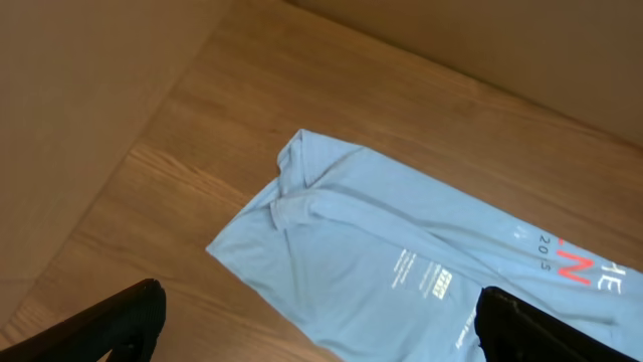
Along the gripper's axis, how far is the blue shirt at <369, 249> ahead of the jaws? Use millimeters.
344 millimeters
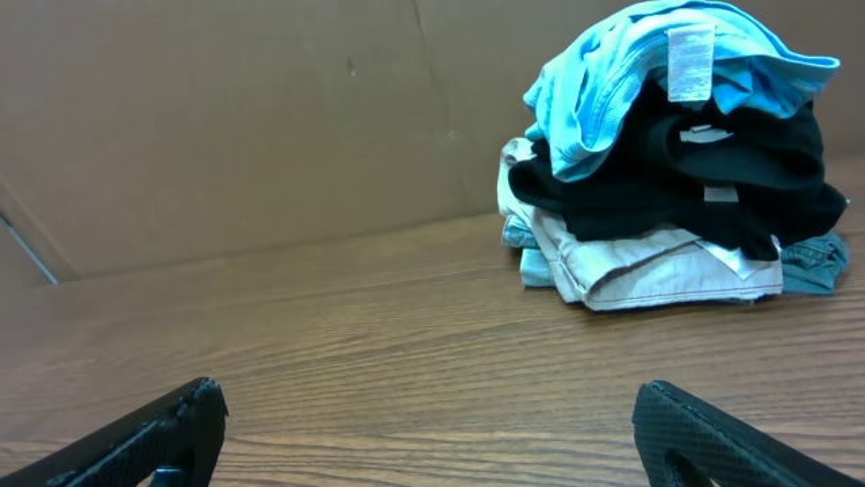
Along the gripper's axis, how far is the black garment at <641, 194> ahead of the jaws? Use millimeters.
251 millimeters
